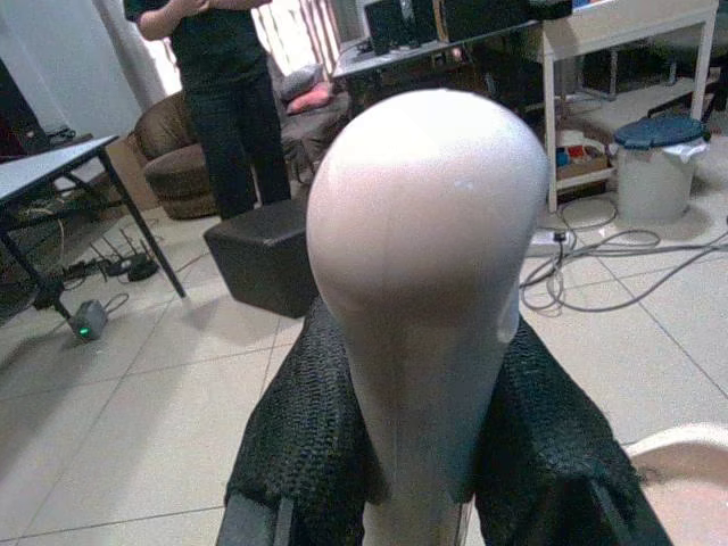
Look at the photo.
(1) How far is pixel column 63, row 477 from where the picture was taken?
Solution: Estimated at 111.5 cm.
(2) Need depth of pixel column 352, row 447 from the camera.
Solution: Estimated at 6.1 cm.
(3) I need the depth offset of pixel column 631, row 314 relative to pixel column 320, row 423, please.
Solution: It's 103.5 cm farther away.
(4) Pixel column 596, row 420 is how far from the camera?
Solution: Its depth is about 7.0 cm.
